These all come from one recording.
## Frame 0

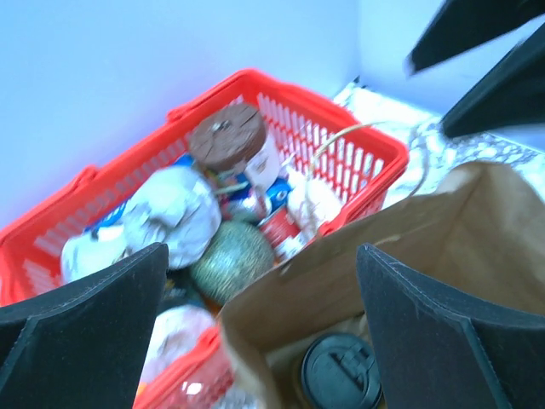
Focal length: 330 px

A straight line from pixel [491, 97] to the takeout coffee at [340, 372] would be 305 millimetres long.
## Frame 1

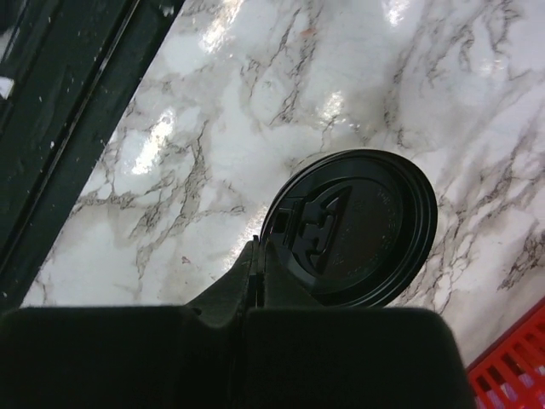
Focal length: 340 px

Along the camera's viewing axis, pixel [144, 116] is 275 millimetres out.
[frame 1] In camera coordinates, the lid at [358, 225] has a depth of 162 millimetres.
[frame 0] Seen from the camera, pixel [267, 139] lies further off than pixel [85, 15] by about 109 millimetres.
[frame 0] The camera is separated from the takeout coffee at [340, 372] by 354 millimetres.
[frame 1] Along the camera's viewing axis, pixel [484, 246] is 310 millimetres out.
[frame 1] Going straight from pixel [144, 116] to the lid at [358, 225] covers 204 millimetres.
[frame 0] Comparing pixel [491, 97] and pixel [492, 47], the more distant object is pixel [492, 47].
